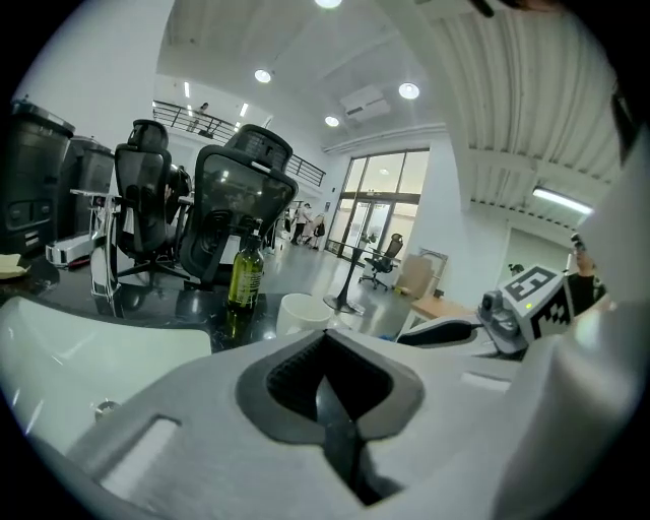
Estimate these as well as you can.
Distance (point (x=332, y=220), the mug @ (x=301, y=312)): 6160 mm
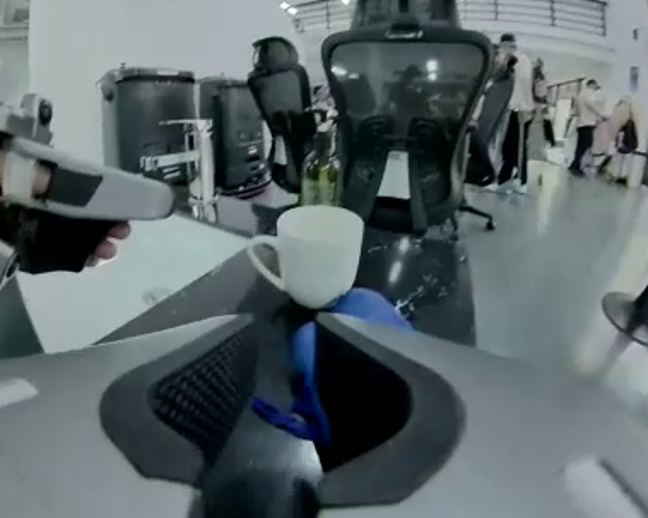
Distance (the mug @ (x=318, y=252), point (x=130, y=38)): 2136 mm
